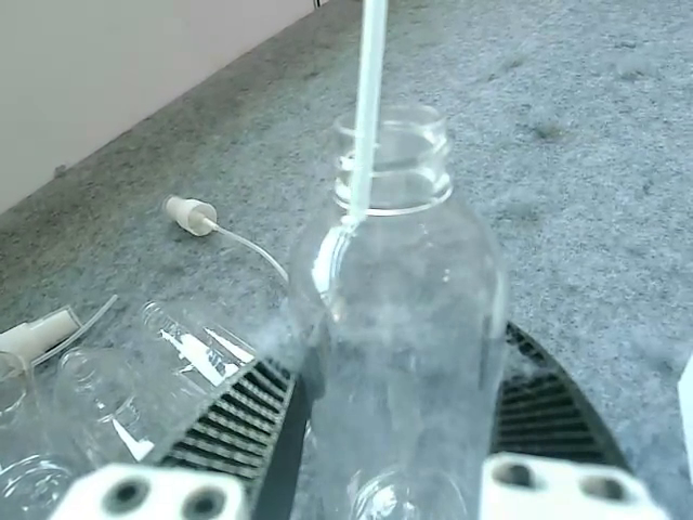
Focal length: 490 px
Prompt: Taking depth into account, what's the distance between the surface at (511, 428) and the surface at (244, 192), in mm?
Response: 304 mm or so.

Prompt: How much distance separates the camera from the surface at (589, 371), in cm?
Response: Roughly 20.8 cm from the viewpoint.

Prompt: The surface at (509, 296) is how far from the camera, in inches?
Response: It's about 9.6 in away.

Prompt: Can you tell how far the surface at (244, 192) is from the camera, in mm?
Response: I'd say 365 mm.

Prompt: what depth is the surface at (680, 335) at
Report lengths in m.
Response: Close to 0.210 m.

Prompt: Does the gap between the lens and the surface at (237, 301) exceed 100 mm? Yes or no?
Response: yes

